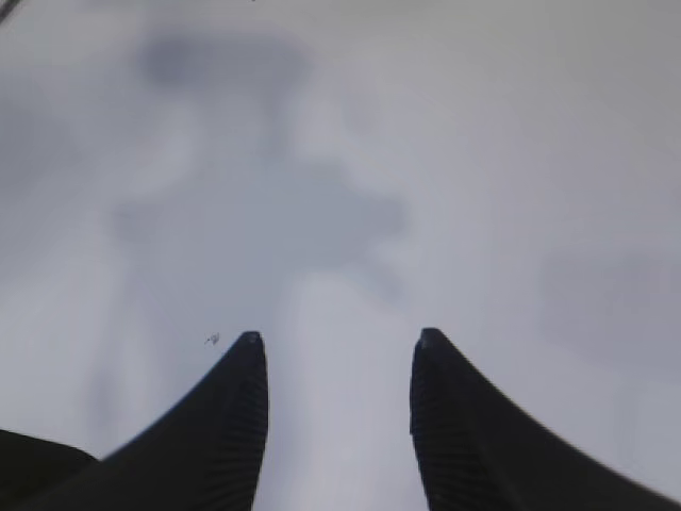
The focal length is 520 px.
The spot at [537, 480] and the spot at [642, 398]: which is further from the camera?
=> spot at [642, 398]
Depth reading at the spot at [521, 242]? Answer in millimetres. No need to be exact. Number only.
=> 316
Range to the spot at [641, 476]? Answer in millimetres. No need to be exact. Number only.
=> 302
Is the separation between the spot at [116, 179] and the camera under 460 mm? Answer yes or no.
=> yes
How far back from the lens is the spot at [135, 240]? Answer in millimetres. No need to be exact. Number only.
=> 300
